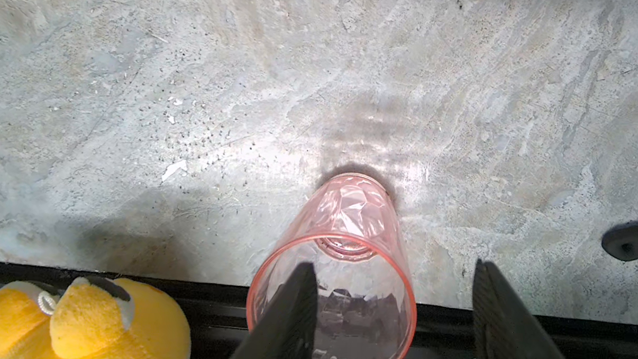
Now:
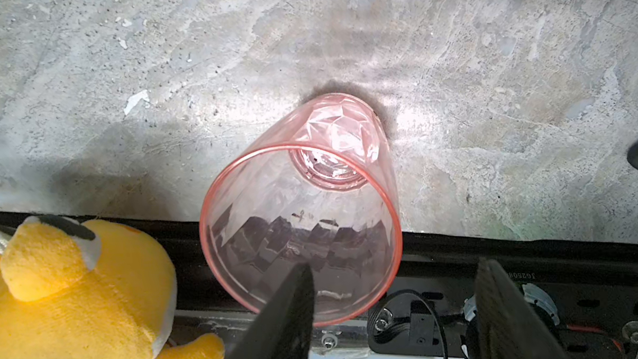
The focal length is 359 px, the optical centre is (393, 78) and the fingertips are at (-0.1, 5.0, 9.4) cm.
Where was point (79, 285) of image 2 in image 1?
[116, 345]
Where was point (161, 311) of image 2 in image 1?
out of view
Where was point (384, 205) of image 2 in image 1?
[399, 281]
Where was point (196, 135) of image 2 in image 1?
[224, 203]
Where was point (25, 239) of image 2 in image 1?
[76, 299]
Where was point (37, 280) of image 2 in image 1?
[82, 339]
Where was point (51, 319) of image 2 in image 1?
out of view
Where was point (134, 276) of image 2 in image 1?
[159, 337]
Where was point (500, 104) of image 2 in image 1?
[494, 191]
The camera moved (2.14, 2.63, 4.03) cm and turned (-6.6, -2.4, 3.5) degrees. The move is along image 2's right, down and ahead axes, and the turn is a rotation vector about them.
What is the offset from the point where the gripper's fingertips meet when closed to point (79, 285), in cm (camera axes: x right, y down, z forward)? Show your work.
Match in image 1: (116, 345)
Lens distortion: small
Corrected for the turn = (116, 345) rotated by (6.6, 2.4, -3.5) degrees = (172, 293)
Parallax in x = 172 - 79 = 93 px
Pixels from centre = 172 - 393 = -221 px
Depth = (focal length * move right - pixels from centre * move ahead) / parallax = (359 * 2.14 - (-221) * 4.03) / 93 = (768.26 - (-890.63)) / 93 = 1658.89 / 93 = 17.8 cm
Right of the camera ≈ -15.7 cm
Down from the camera ≈ 9.7 cm
From the fingertips = (right, down, depth) - fingertips = (-15.7, 9.7, 17.8) - (-0.1, 5.0, 9.4) = (-15.6, 4.7, 8.4) cm
Between the fingers? no
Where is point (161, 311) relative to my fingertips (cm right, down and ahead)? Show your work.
Match in image 1: out of view, so can't triangulate
Depth ≈ 21.2 cm
Right of the camera ≈ -13.8 cm
Down from the camera ≈ 12.9 cm
From the fingertips = (right, down, depth) - fingertips = (-13.8, 12.9, 21.2) - (-0.1, 5.0, 9.4) = (-13.7, 7.9, 11.8) cm
Between the fingers? no
